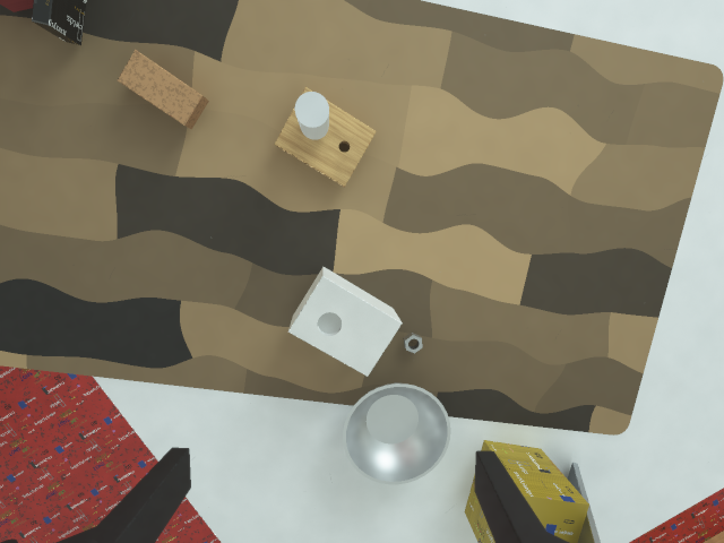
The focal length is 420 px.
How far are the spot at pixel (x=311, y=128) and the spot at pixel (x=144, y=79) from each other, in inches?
6 inches
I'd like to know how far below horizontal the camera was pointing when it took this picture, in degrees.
80 deg
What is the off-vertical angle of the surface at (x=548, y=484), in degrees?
0 deg
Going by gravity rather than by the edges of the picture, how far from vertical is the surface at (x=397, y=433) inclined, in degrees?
90 deg
